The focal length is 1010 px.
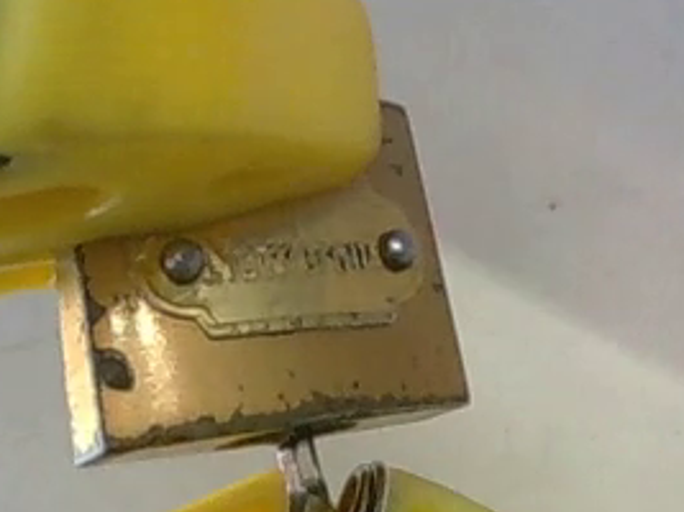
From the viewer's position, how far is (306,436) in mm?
81

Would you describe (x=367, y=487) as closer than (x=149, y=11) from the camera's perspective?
No

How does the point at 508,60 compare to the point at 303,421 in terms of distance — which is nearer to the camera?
the point at 303,421

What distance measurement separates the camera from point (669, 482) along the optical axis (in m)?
0.10

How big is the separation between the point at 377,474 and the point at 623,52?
5.6 centimetres

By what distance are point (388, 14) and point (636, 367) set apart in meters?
0.05

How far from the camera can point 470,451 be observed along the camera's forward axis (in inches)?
4.32

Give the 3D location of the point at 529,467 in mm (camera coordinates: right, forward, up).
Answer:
(19, 107, -22)

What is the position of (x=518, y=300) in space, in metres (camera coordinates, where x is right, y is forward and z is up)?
(0.019, 0.112, -0.005)

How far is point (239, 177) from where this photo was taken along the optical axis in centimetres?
6.6

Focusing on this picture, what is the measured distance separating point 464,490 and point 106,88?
7.3 cm

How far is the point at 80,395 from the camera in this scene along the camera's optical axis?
2.72 inches

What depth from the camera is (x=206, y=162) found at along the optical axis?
0.06 meters

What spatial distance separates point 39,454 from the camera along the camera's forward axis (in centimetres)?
13.1

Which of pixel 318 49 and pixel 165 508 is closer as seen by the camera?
pixel 318 49

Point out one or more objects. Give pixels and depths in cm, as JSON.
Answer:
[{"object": "key", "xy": [301, 469], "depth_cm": 8.2}, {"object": "padlock", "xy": [260, 323], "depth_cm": 7.3}]

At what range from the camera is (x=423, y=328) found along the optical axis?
0.257ft
